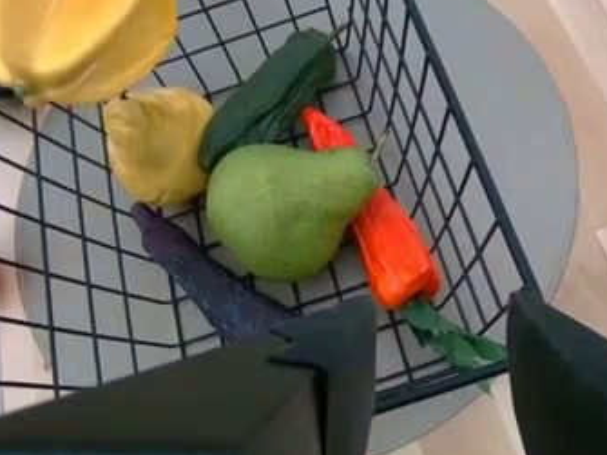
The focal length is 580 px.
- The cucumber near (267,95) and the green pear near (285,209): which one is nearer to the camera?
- The green pear is in front.
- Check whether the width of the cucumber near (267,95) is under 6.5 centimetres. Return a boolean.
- true
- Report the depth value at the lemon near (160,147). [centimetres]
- It's roughly 33 centimetres from the lens.
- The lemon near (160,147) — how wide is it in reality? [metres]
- Probably around 0.05 metres.
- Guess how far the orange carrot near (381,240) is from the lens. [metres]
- 0.32 metres or so.
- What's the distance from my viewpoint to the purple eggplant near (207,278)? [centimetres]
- It's 34 centimetres away.
